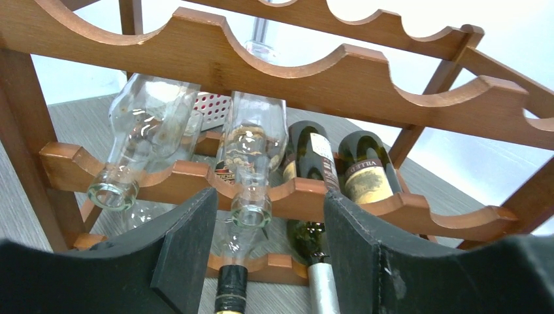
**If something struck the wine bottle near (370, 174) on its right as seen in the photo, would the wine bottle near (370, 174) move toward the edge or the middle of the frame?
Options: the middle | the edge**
the middle

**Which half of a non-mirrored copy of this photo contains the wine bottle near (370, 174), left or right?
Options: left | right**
right

